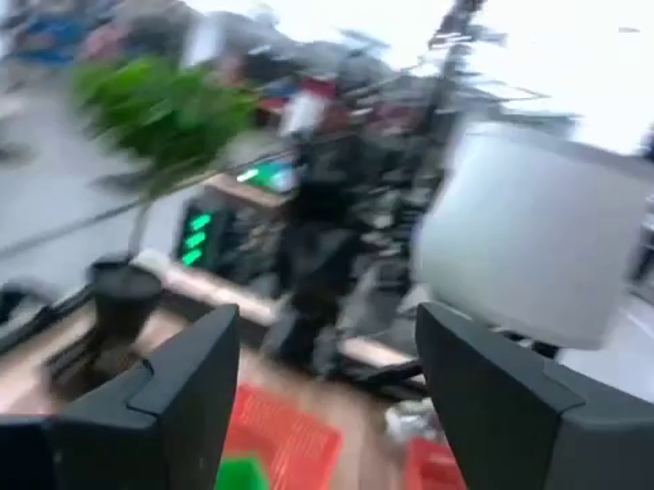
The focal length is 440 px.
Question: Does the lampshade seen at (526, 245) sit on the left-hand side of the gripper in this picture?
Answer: No

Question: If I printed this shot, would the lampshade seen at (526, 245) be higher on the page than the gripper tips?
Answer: Yes

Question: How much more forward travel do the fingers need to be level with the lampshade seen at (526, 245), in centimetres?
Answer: 34.2 centimetres

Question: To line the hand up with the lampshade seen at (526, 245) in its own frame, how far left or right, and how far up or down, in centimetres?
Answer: 23.4 centimetres right; 10.0 centimetres down

